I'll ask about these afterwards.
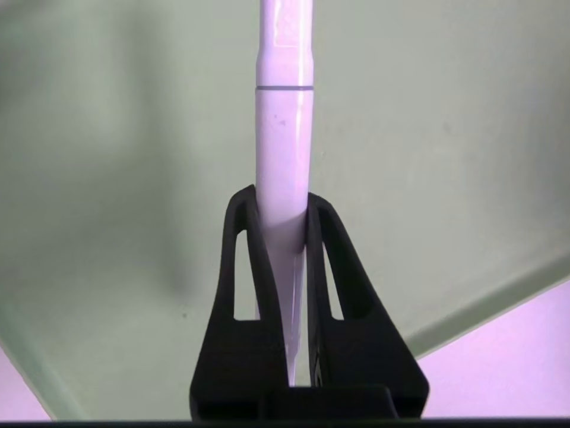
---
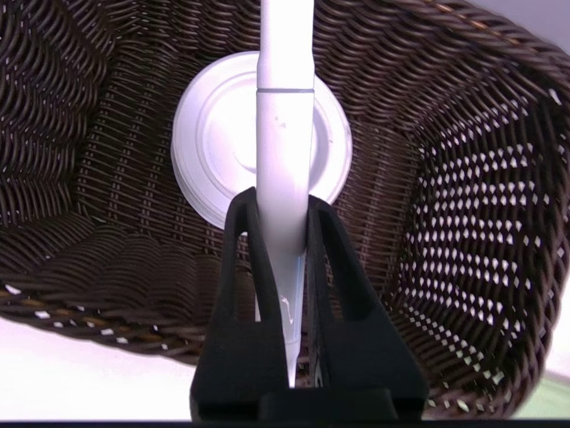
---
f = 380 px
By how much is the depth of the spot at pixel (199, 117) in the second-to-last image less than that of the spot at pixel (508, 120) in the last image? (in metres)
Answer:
0.043
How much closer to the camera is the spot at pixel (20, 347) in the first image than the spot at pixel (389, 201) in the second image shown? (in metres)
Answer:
0.091
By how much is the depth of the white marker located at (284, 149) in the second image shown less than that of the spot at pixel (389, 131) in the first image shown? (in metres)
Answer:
0.118
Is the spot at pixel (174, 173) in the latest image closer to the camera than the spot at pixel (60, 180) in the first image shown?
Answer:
No.
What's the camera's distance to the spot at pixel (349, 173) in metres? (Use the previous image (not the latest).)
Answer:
0.221
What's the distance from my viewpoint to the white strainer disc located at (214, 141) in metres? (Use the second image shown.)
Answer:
0.223
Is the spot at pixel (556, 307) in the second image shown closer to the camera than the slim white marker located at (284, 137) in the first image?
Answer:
No.
